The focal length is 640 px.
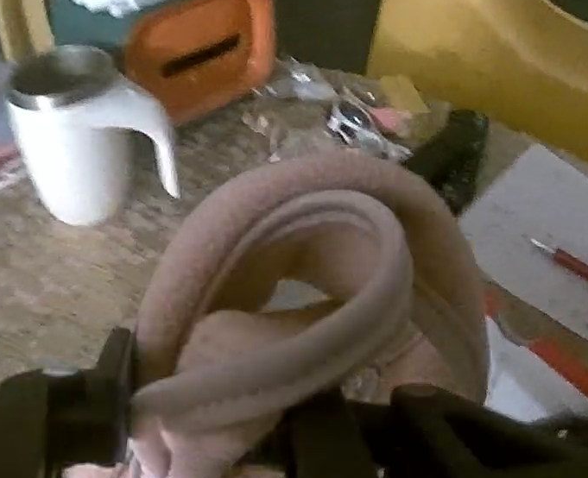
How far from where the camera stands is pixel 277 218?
11.8 centimetres

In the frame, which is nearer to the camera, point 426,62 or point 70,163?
point 70,163

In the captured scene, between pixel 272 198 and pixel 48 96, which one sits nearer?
pixel 272 198

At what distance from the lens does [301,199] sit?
119 mm

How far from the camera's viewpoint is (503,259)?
20.22 inches

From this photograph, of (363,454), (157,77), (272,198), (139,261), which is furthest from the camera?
(157,77)

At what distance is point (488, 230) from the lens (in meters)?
0.532

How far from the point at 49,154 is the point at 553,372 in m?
0.394

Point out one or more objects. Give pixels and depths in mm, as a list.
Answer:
- orange tissue box (198, 46): 588 mm
- white mug (85, 141): 479 mm

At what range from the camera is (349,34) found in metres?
2.129

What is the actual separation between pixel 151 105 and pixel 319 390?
1.401 ft

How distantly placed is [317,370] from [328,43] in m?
2.095

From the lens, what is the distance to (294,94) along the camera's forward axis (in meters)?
0.648

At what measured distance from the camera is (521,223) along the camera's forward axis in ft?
1.778

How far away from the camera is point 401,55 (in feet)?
3.425

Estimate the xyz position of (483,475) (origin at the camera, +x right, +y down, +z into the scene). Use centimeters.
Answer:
(2.4, 2.9, 7.3)

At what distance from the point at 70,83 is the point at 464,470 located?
18.20 inches

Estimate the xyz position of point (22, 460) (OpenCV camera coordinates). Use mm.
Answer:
(-32, 27, 69)
